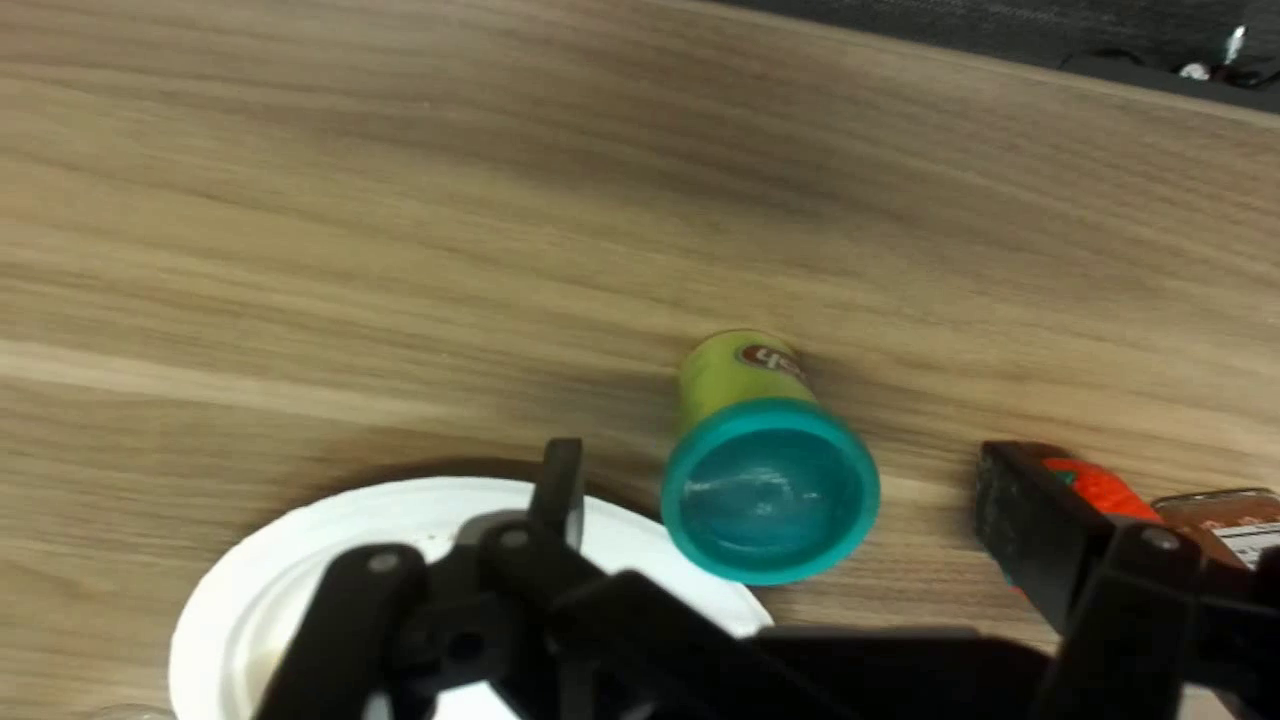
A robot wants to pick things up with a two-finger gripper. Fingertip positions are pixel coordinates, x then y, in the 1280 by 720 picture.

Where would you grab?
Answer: [[625, 466], [888, 400]]

